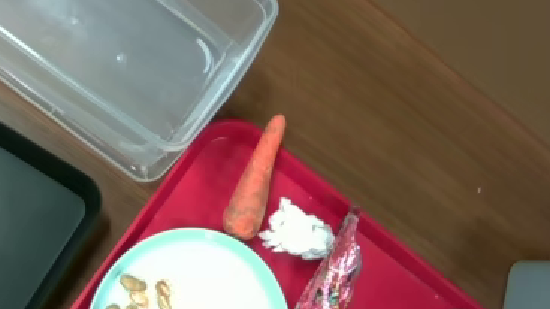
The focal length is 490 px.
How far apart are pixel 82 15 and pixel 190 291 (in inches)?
11.48

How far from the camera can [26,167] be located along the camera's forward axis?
0.400 metres

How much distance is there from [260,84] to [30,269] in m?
0.302

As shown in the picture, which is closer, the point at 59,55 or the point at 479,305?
the point at 59,55

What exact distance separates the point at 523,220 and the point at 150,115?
1.594ft

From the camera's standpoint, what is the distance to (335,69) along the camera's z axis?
592mm

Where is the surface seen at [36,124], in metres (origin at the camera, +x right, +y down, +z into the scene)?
(-0.218, -0.028, 0.419)

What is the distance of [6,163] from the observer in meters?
0.394

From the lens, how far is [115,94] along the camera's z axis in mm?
459

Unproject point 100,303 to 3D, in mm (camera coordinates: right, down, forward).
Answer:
(-147, 126, 390)

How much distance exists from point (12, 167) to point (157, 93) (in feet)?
0.513

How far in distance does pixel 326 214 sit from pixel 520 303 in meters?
0.252

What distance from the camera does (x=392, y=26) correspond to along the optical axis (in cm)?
65.2

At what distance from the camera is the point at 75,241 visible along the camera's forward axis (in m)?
0.390

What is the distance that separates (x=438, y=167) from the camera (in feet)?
2.021

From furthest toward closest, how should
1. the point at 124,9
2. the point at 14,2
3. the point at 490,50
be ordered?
the point at 490,50 → the point at 124,9 → the point at 14,2

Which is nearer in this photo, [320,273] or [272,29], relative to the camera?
[320,273]

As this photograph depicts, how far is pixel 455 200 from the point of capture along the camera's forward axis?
0.612m

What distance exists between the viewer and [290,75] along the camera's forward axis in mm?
561

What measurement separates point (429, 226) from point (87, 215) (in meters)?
0.384

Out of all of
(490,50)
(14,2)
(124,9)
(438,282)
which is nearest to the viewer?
(14,2)

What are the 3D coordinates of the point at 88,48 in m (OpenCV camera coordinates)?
(-0.184, -0.105, 0.462)

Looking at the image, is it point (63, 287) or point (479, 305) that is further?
point (479, 305)
